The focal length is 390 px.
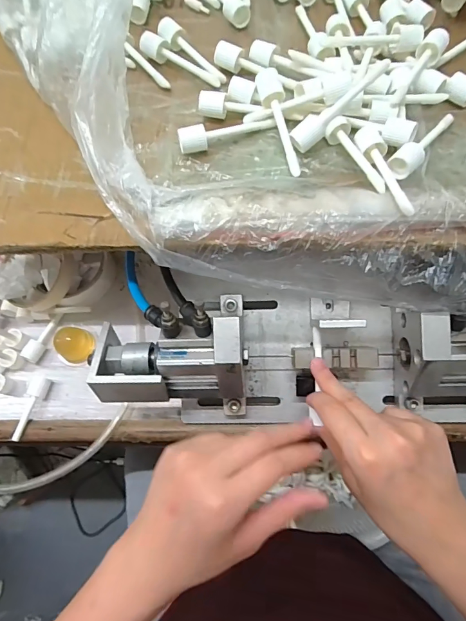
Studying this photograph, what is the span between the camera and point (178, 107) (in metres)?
0.331

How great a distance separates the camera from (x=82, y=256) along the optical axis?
0.457 metres

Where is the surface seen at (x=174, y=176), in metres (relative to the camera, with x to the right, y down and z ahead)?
(-0.045, -0.105, 0.303)

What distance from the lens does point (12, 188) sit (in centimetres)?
32.1

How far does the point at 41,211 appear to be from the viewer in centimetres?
30.8

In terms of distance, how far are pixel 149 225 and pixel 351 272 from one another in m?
0.144

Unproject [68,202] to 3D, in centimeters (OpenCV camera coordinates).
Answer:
(-13.1, -8.6, 30.8)

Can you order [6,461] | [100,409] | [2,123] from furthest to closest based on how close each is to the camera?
[6,461] > [100,409] > [2,123]

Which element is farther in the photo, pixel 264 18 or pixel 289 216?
pixel 264 18

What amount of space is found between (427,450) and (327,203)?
17.6 cm

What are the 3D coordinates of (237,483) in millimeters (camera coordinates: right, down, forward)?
(2, 102, 230)

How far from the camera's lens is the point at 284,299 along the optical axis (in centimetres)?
36.5

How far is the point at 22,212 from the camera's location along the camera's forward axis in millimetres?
311

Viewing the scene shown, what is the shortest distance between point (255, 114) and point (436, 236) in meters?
0.163

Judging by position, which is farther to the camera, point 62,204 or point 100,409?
point 100,409

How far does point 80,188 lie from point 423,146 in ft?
0.864

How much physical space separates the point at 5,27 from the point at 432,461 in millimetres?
502

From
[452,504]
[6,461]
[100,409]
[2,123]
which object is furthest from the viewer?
[6,461]

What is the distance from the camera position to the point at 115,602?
0.773 feet

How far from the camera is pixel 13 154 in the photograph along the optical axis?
33.2 cm

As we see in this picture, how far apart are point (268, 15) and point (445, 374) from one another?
0.355 meters

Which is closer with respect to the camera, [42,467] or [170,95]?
[170,95]

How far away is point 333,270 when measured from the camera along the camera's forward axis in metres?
0.266
